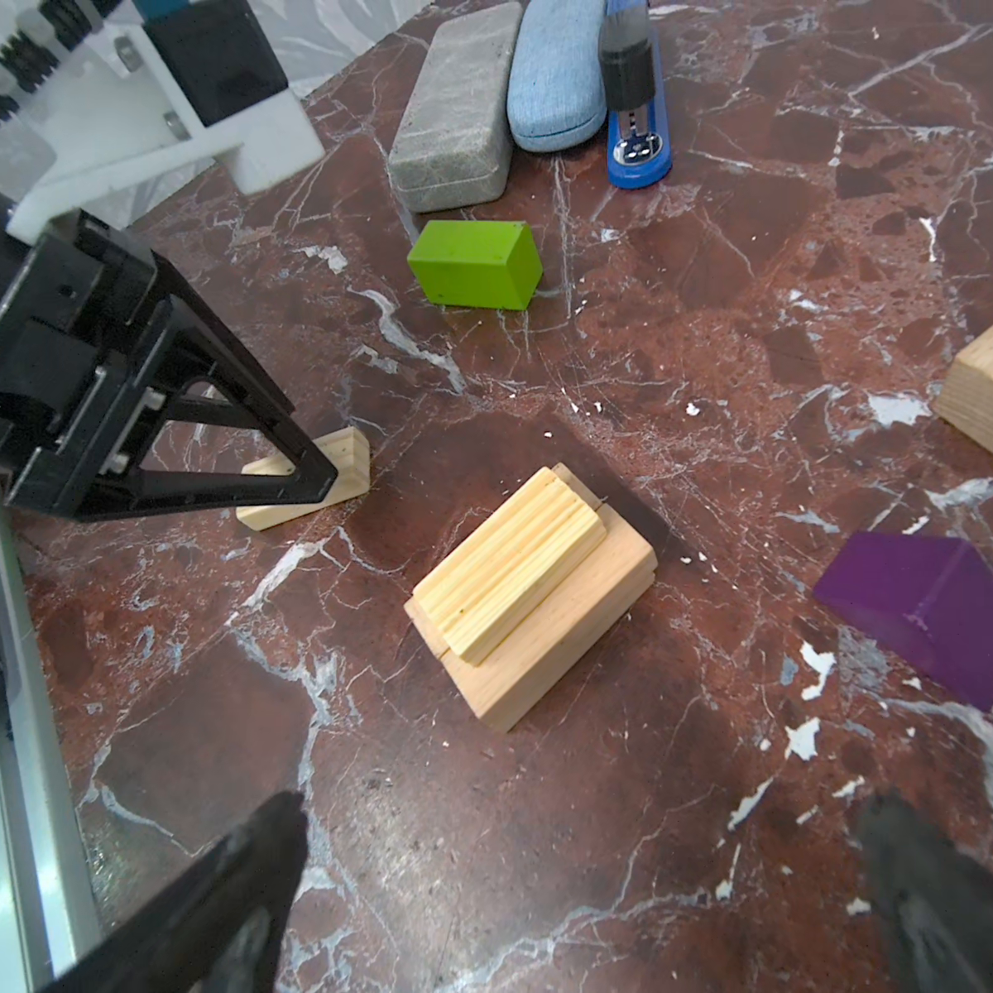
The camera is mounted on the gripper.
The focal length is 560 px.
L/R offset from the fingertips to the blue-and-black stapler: right: 3.5 cm
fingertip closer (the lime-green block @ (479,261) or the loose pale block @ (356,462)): the loose pale block
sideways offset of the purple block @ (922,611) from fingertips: right: 9.8 cm
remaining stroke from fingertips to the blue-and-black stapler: 29.3 cm
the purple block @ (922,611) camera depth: 15.6 cm
